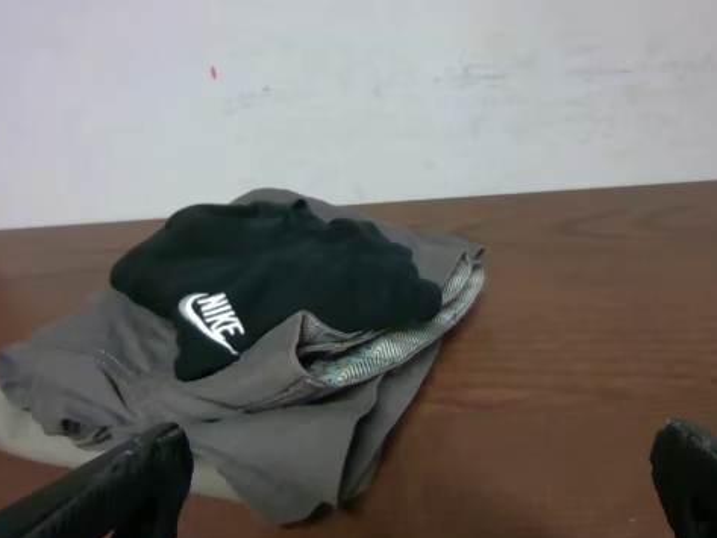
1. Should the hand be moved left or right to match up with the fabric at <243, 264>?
left
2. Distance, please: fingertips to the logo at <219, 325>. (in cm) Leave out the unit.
19.4
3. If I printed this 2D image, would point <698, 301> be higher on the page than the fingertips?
yes
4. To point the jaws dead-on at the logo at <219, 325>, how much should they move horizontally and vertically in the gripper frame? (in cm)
10.7 left, then 6.5 down
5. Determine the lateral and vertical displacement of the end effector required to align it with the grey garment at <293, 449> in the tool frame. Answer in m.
0.059 left, then 0.098 down
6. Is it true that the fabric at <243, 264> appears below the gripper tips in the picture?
no
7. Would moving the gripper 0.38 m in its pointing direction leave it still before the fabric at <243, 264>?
no
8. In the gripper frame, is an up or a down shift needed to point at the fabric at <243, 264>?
down
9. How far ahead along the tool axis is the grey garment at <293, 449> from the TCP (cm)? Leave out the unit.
9.4
